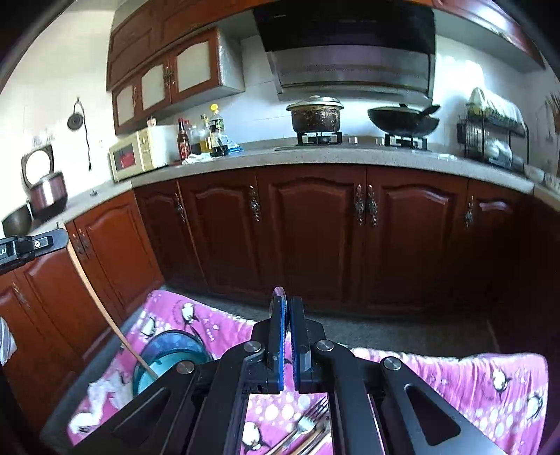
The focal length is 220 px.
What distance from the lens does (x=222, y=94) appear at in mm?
1031

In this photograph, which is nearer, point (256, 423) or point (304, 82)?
point (256, 423)

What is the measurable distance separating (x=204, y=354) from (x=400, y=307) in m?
0.915

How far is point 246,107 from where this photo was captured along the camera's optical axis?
1128 mm

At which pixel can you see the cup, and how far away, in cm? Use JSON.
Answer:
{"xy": [168, 361], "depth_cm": 22.7}

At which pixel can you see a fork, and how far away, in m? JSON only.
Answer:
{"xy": [310, 414], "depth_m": 0.238}

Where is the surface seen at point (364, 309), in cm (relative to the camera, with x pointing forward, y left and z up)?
(93.2, -38.4, -28.5)

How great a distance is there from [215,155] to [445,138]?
1.283 m

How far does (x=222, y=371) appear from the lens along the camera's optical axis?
0.065m

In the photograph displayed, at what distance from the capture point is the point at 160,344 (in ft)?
0.728

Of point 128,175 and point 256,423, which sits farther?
point 128,175

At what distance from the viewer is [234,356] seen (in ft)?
0.238

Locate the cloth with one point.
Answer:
[455, 378]

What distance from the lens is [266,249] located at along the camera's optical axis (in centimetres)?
91.9

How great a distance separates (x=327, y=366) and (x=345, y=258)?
31.20 inches

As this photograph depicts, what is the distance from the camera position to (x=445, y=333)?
0.833 metres

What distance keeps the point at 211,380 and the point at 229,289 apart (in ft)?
3.642

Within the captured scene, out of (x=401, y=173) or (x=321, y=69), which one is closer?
(x=401, y=173)

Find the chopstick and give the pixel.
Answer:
(105, 315)

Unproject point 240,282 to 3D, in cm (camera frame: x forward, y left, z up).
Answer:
(107.6, 21.3, -16.9)

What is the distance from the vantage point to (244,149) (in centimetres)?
118.5
